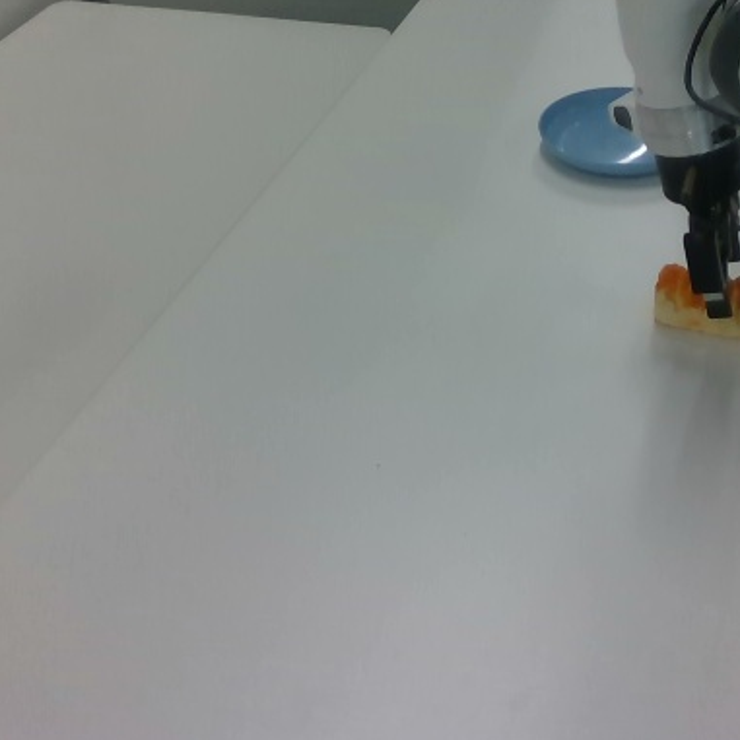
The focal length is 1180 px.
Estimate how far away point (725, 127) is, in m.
1.00
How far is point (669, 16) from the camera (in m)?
0.94
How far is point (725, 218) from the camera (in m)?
1.06
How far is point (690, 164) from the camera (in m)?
1.03
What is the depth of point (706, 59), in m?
0.97
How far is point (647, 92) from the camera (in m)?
1.00
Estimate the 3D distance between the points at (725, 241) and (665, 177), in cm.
8.0
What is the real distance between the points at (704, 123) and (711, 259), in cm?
12.1
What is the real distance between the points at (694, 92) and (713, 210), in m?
0.12
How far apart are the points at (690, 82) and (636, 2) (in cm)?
8.2
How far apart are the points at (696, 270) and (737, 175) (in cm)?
9.0
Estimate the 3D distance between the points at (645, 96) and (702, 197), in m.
0.11
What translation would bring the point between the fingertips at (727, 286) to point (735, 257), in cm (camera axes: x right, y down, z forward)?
1.6, -2.9, 2.8
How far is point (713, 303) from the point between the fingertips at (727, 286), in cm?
6.1
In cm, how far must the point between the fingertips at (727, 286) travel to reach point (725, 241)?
8.1
